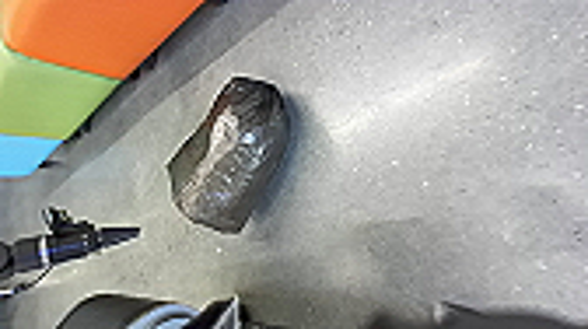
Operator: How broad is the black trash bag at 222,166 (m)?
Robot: 0.19 m
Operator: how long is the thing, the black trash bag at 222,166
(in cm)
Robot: 35 cm
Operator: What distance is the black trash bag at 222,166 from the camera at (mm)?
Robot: 676 mm
